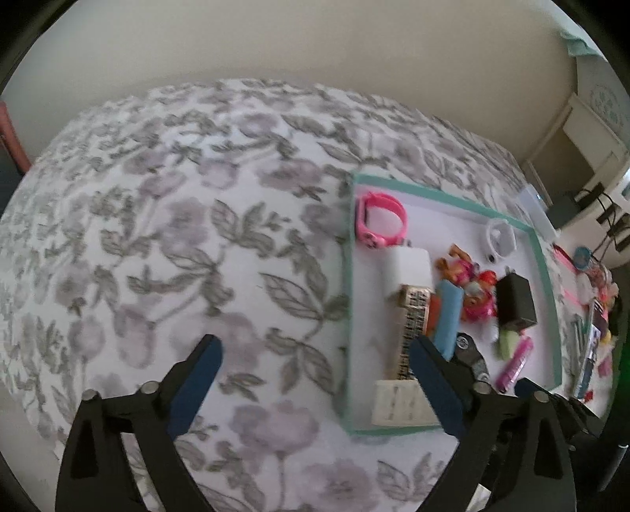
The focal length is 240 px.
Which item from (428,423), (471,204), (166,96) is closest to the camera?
(428,423)

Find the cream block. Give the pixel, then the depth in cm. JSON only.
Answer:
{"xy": [402, 402], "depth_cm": 13.0}

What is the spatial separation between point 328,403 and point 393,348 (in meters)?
0.070

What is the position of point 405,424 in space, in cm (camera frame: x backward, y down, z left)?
(-12.3, 9.8, -5.8)

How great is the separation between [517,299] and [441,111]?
0.463 meters

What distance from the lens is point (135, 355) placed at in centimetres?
16.0

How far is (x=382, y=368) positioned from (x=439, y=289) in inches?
3.19

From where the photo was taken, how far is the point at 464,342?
177 mm

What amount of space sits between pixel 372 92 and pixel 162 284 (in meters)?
0.513

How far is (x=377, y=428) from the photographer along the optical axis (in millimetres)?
160

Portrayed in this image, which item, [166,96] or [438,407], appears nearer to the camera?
[438,407]

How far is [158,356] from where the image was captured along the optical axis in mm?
165

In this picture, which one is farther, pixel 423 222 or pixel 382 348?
pixel 423 222

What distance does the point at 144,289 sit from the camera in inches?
7.33

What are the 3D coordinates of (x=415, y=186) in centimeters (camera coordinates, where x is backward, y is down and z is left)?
(-23.2, -9.0, -10.9)

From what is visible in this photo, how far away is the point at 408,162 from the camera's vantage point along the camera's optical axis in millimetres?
294

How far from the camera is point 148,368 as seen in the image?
0.521ft

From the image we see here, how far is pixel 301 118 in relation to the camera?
0.288m
